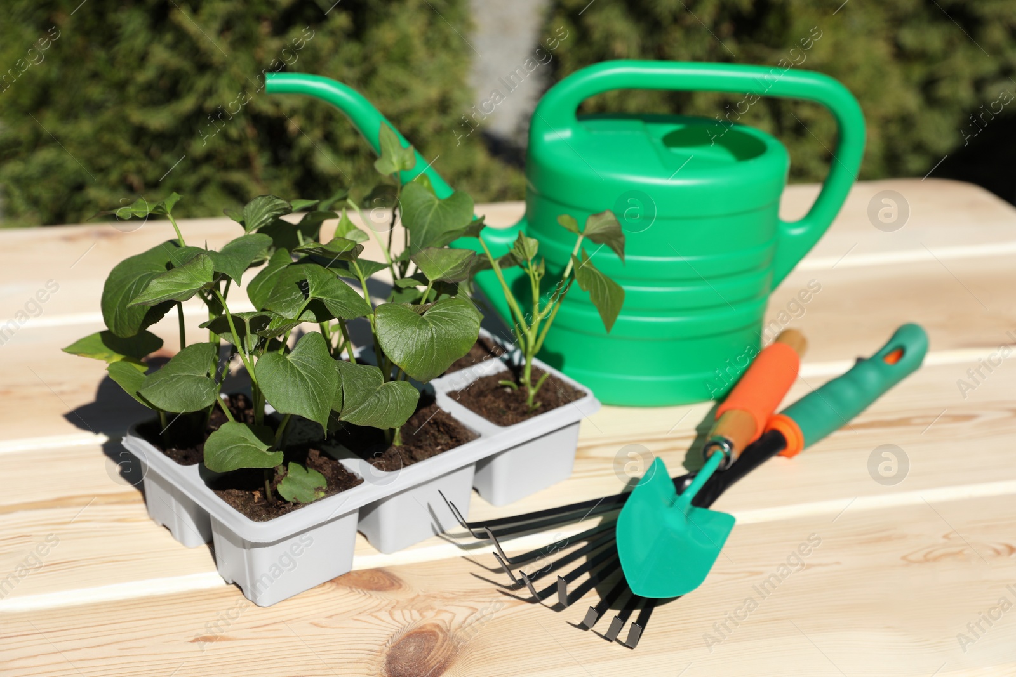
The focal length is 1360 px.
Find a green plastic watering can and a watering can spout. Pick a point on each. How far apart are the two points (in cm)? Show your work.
Green plastic watering can: pixel (660, 215), depth ≈ 86.7 cm
Watering can spout: pixel (371, 134), depth ≈ 90.0 cm
Difference in the image plane ≈ 19.6 cm
Depth difference = 90.0 - 86.7 = 3.3 cm
Distance = √(difference in the image plane² + depth difference²) = √(19.6² + 3.3²) = 19.9 cm
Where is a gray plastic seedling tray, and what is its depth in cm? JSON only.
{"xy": [371, 502], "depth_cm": 75.7}
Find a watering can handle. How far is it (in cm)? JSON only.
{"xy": [728, 81], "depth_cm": 87.8}
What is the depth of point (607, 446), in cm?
88.6
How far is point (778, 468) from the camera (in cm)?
87.4
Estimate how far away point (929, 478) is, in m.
0.867
